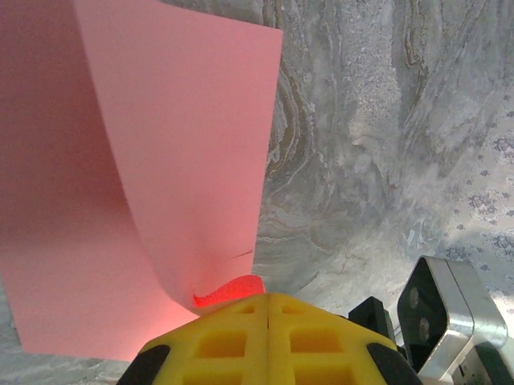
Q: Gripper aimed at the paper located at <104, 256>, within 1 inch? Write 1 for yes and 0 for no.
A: 0
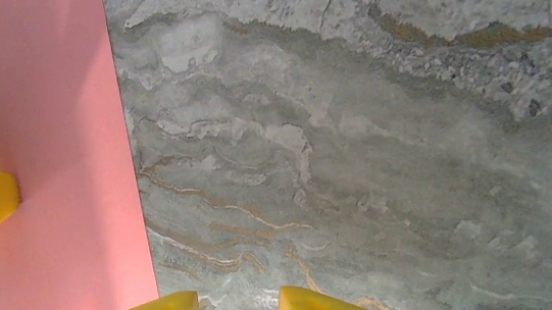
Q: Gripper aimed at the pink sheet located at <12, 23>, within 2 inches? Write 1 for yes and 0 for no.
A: 0
